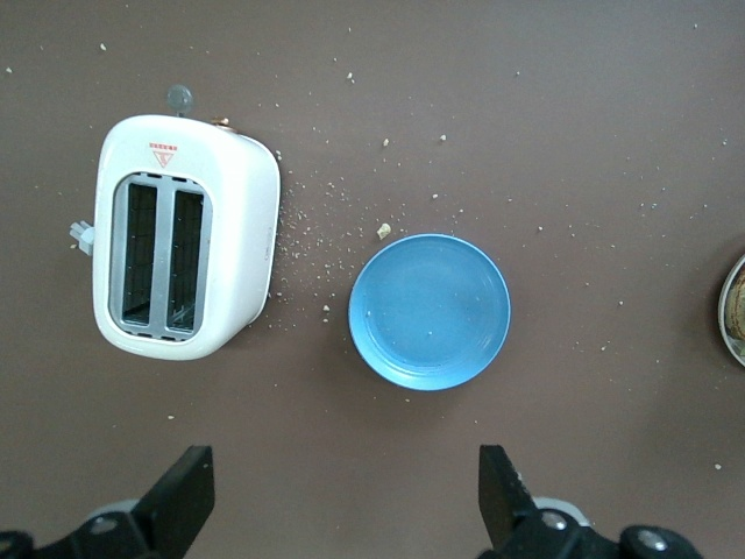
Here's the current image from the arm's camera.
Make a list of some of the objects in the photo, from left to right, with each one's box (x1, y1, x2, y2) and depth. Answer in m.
1. white toaster: [71, 115, 281, 360], 0.416 m
2. blue plate: [349, 234, 511, 390], 0.570 m

